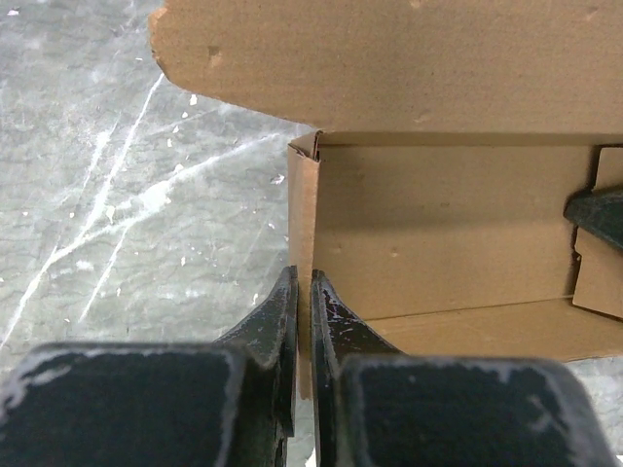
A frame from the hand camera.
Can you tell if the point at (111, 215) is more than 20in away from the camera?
Nope.

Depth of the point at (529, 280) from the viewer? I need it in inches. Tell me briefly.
About 8in.

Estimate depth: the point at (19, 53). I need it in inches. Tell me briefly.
Approximately 8in.

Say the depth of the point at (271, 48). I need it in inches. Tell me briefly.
3in or so.

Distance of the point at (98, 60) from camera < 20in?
Yep.

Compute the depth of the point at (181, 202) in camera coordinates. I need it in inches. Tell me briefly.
Looks like 9in.

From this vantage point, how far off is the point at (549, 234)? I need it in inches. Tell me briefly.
Its depth is about 8in.

